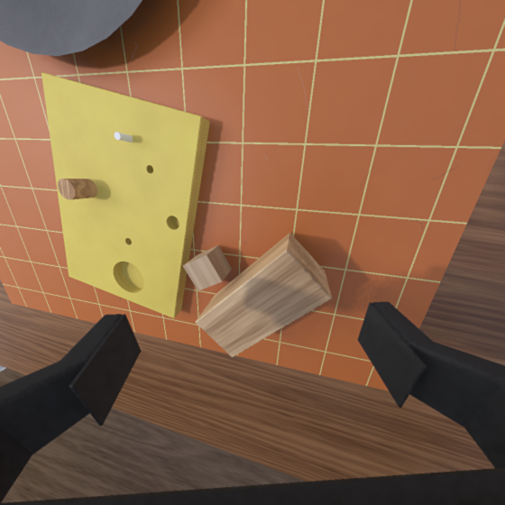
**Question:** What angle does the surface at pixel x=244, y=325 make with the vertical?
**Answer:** 90 deg

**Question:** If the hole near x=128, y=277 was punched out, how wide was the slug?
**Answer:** 1.3 inches

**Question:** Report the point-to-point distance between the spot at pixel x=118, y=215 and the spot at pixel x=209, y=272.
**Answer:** 3.6 inches

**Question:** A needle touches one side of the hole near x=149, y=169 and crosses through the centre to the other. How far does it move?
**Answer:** 0.2 inches

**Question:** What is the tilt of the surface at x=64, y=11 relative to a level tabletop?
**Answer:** 16 deg

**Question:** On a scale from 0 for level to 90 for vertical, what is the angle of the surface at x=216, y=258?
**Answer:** 90 deg

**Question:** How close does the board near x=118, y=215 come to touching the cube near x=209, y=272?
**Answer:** 0.3 inches

